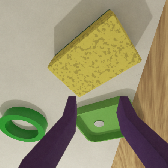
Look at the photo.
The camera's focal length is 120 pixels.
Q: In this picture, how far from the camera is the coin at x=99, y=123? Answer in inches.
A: The distance from the camera to the coin at x=99, y=123 is 11.4 in.
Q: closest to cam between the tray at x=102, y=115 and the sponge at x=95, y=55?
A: Weighing the tray at x=102, y=115 against the sponge at x=95, y=55 for camera distance, the nearer is the sponge.
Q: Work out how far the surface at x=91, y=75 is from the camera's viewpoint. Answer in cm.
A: The z-distance from the camera to the surface at x=91, y=75 is 17.2 cm.
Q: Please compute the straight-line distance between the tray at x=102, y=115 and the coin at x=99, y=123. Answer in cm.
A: The distance of the tray at x=102, y=115 from the coin at x=99, y=123 is about 2.8 cm.
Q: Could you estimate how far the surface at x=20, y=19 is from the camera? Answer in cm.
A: The surface at x=20, y=19 has a depth from the camera of 17.3 cm.
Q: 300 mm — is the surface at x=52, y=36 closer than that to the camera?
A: yes
